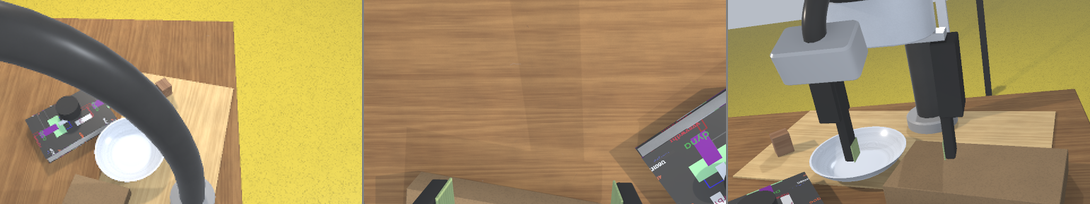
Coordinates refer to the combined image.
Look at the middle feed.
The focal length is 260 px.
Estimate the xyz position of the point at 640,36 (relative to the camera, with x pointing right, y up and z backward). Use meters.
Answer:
(0.095, 0.065, -0.257)

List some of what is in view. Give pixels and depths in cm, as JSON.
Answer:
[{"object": "book", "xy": [706, 162], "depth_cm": 26.9}]

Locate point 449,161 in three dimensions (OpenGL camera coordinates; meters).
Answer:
(-0.109, -0.069, -0.302)

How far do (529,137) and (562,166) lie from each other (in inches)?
2.06

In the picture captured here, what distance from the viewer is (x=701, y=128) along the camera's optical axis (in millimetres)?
259

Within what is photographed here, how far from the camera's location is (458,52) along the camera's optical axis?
26.6cm

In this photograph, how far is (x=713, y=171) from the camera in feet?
0.894

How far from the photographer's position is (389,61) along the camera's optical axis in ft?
0.888

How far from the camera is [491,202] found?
0.275 meters

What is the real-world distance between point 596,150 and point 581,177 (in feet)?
0.129

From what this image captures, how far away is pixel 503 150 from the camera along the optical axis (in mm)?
297

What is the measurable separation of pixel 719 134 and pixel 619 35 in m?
0.146

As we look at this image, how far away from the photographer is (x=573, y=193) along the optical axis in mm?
311

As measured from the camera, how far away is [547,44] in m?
0.262
